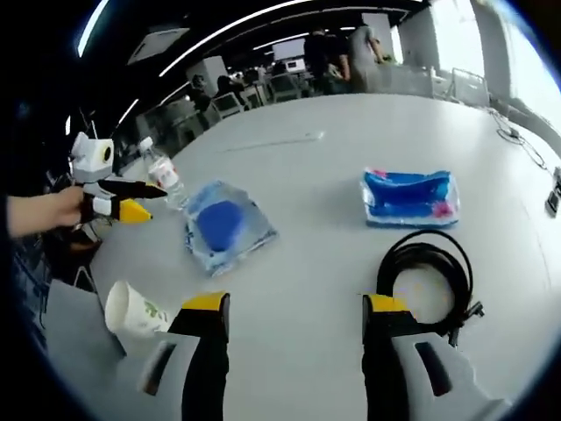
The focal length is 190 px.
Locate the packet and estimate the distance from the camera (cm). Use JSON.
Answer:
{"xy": [224, 226], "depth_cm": 26.3}

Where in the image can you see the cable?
(429, 279)

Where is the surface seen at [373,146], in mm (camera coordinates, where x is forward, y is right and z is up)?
(346, 171, 144)

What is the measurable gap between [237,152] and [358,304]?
48.8cm

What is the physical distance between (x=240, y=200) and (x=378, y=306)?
0.26 metres

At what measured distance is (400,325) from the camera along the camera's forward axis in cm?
6.1

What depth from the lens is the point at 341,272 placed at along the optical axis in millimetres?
184

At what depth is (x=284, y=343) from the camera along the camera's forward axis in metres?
0.14

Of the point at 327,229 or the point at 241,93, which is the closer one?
the point at 327,229

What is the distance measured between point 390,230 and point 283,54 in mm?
3544

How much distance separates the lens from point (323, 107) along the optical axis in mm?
648

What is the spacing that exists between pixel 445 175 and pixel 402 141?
7.77 inches

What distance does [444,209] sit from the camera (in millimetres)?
186

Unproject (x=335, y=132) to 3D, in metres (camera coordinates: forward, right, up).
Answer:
(0.437, 0.110, 0.212)

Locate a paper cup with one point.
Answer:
(134,310)

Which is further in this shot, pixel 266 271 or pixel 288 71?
pixel 288 71

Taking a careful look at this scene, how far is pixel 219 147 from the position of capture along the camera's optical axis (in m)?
0.59

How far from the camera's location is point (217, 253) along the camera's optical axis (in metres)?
0.23

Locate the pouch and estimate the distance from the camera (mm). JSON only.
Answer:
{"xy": [409, 196], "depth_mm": 209}

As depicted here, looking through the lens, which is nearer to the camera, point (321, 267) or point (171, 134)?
point (321, 267)

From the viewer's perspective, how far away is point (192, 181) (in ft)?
1.48
